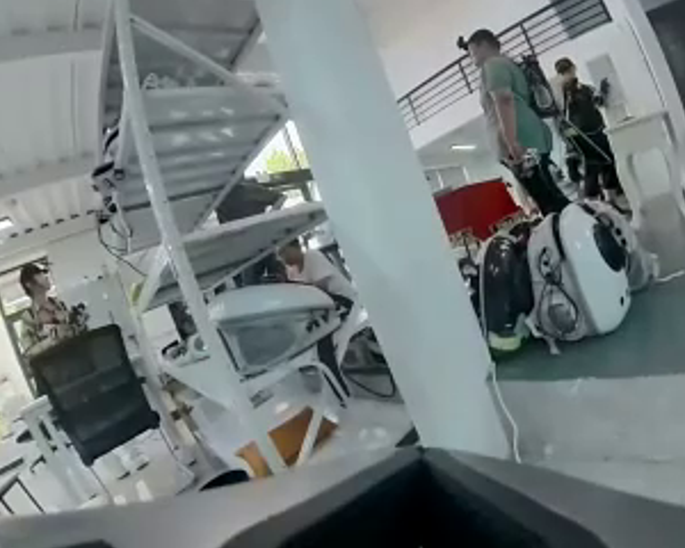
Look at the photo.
the point at (122,336) to the point at (537,5) straight line (m)	6.59
depth at the point at (122,336) (m)	1.66
spatial distance the point at (645,286) to the point at (473,234) (m)	1.44
